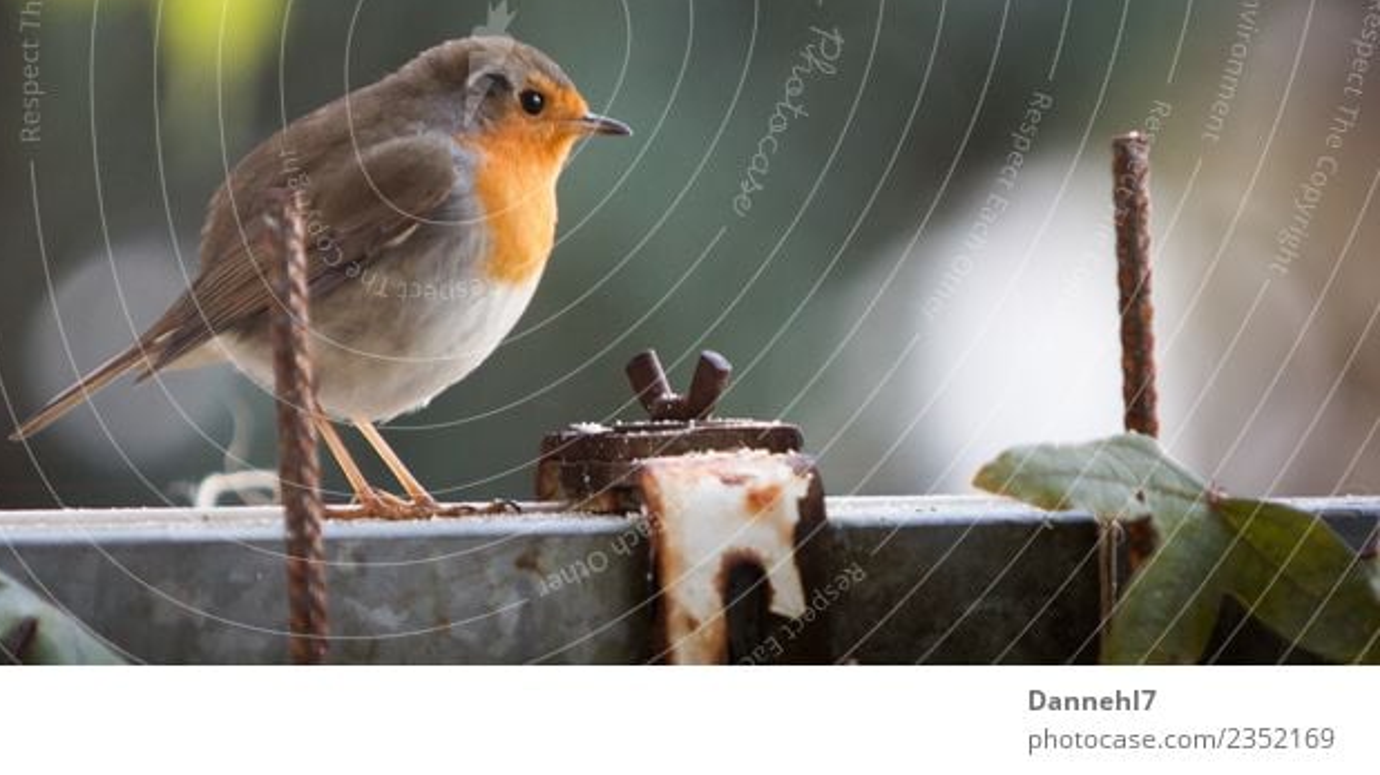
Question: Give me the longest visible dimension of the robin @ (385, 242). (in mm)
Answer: 135 mm

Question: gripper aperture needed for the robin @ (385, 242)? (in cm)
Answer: 6.3 cm

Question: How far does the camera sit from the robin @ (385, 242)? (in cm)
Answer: 67.9 cm

